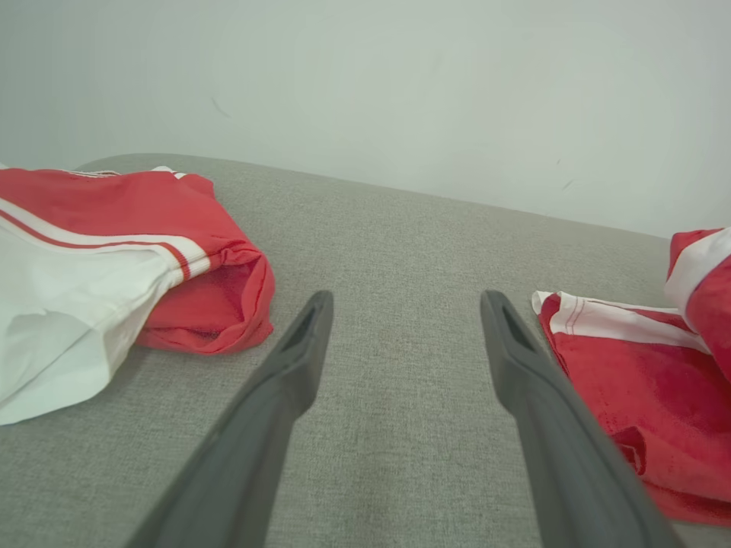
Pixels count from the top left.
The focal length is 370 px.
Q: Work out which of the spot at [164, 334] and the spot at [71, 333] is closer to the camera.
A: Closer: the spot at [71, 333]
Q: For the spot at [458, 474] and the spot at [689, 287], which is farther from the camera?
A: The spot at [689, 287] is further away.
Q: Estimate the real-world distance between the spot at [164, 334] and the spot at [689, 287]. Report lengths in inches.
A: Roughly 11.5 inches in a straight line.
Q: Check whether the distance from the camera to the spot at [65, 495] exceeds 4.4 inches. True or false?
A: True.
